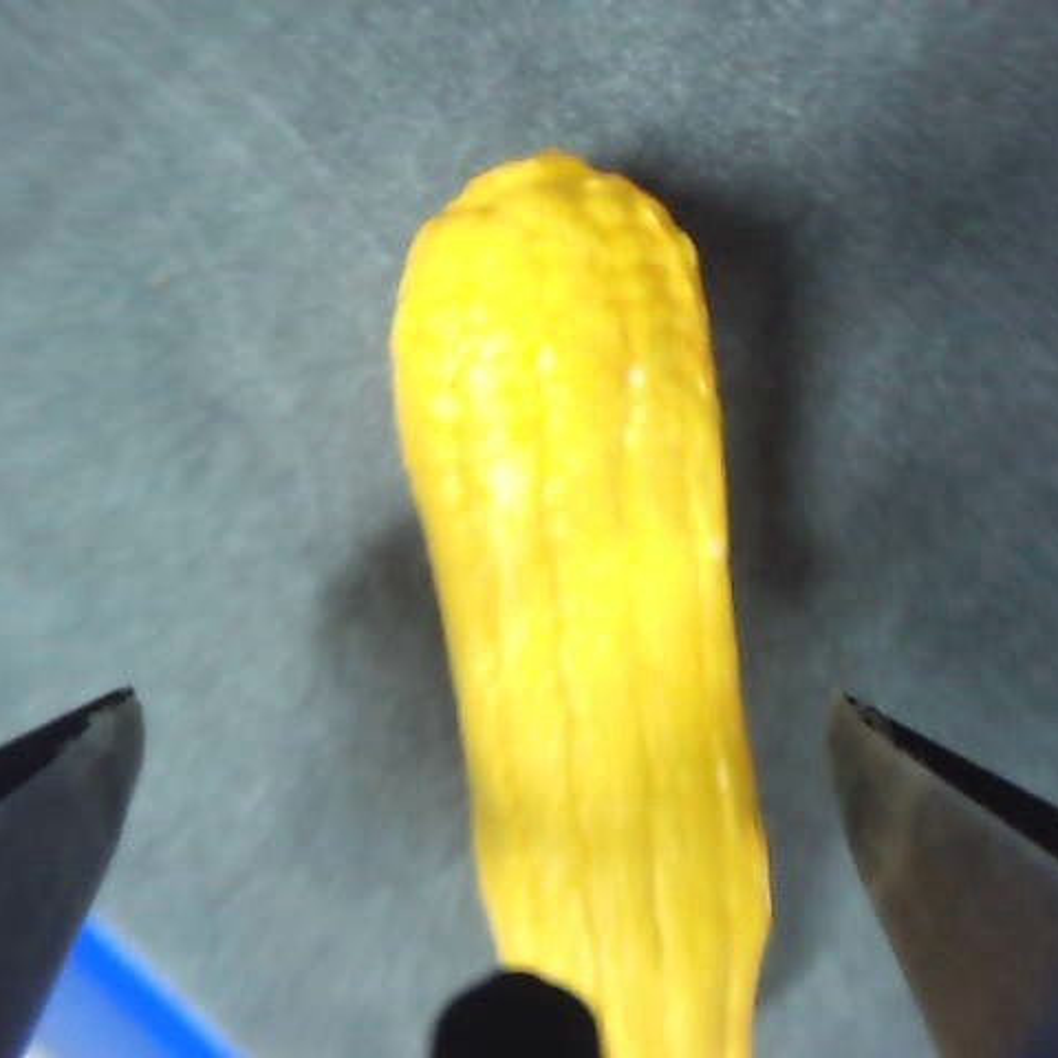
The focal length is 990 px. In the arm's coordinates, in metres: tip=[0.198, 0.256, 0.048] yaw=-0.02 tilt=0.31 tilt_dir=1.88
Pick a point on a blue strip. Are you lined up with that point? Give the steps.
Blue strip: at (137, 970)
Spot straight below the gripper: (512, 764)
Error right in the image ≈ -0.070 m
Error up in the image ≈ -0.055 m
Image right, in the arm's axes = (cos(yaw), sin(yaw)) = (cos(-0.02), sin(-0.02)) = (1.000, -0.020)
Image up, in the arm's axes = (-sin(yaw), cos(yaw)) = (0.020, 1.000)
Move = error right × image right + error up × image up = -0.070 × (1.000, -0.020) + (-0.055) × (0.020, 1.000) = (-0.071, -0.054) m
Target = tip + move = (0.198, 0.256) + (-0.071, -0.054) = (0.127, 0.202) m
Distance to move = √((-0.071)² + (-0.054)²) = 0.089 m
Lined up (within 0.02 m)? 0.089 ≥ 0.02, so no
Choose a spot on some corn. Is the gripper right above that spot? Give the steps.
Corn: at (587, 598)
Spot straight below the gripper: (512, 764)
Error right in the image ≈ 0.009 m
Error up in the image ≈ 0.021 m
Image right, in the arm's axes = (cos(yaw), sin(yaw)) = (cos(-0.02), sin(-0.02)) = (1.000, -0.020)
Image up, in the arm's axes = (-sin(yaw), cos(yaw)) = (0.020, 1.000)
Move = error right × image right + error up × image up = 0.009 × (1.000, -0.020) + 0.021 × (0.020, 1.000) = (0.009, 0.021) m
Target = tip + move = (0.198, 0.256) + (0.009, 0.021) = (0.207, 0.277) m
Distance to move = √(0.009² + 0.021²) = 0.023 m
Lined up (within 0.02 m)? 0.023 ≥ 0.02, so no
